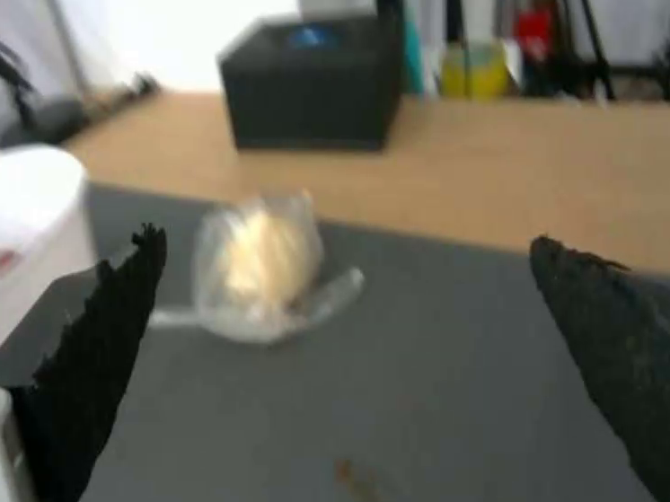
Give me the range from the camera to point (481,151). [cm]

50.6 centimeters.

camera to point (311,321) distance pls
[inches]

14.4 inches.

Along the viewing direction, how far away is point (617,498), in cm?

24.7 centimeters.

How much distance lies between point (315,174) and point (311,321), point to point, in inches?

7.7 inches.

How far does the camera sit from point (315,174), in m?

0.525 meters.

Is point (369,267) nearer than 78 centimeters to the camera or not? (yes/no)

Yes.

